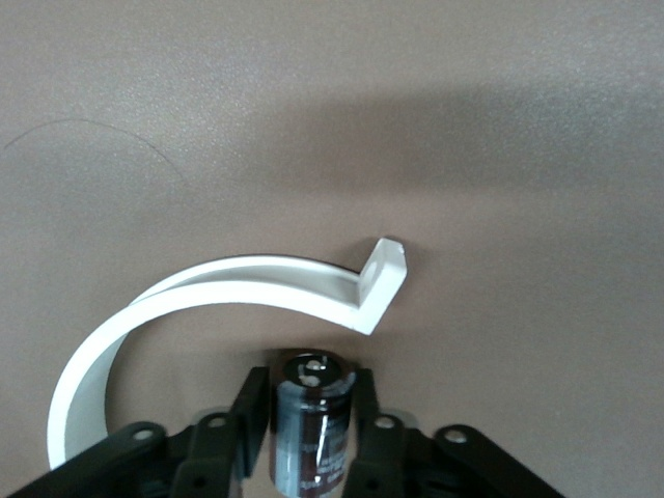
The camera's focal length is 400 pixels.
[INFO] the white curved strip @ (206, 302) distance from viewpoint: 13 cm.
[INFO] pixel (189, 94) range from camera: 13 cm.
